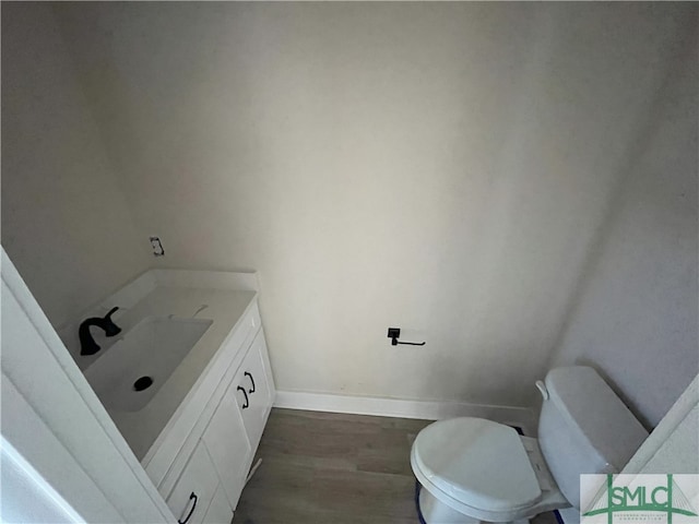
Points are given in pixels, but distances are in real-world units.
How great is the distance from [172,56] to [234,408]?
1396 millimetres

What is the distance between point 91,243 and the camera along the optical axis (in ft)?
3.96

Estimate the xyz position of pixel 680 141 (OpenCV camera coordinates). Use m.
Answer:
(0.99, -0.36, 0.89)

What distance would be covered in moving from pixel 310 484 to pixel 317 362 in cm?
56

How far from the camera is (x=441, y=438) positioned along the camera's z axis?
119 centimetres

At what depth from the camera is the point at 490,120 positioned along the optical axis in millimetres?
1061

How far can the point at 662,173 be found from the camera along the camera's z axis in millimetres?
948

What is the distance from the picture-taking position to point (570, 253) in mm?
1232

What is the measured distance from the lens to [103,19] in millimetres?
1043

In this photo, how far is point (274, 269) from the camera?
1.45 meters

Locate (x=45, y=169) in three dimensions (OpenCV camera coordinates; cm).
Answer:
(-106, -32, 104)

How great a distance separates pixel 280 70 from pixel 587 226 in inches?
51.8

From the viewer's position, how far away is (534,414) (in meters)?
1.61

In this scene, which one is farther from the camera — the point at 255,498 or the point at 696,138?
the point at 255,498

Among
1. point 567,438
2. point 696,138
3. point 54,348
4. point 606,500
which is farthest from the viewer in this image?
point 567,438

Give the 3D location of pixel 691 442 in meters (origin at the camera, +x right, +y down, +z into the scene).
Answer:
(0.49, 0.26, 0.43)

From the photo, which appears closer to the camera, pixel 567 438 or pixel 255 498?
pixel 567 438

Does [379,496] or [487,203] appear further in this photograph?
[379,496]

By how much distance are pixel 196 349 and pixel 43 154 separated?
0.86 meters

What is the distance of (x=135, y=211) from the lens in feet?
4.51

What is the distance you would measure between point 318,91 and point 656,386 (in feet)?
4.88

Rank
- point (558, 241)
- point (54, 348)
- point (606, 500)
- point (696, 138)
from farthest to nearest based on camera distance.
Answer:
point (558, 241) → point (696, 138) → point (606, 500) → point (54, 348)

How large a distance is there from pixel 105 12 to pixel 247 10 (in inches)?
20.0
